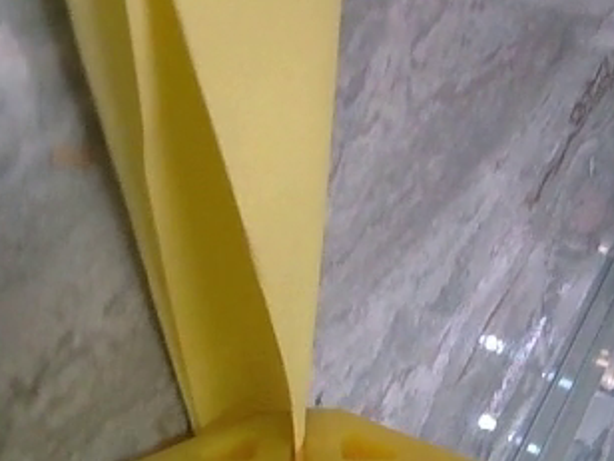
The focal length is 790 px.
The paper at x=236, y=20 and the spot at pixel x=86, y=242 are 0.024 m apart.
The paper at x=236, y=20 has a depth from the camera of 0.070 m.
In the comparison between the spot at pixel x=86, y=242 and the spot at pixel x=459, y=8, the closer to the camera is the spot at pixel x=86, y=242.
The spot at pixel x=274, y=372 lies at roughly 0.089 m from the camera.
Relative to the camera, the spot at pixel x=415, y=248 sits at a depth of 0.127 m.
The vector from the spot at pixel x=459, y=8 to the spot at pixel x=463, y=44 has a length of 0.007 m.
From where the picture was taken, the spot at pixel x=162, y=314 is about 0.076 m away.
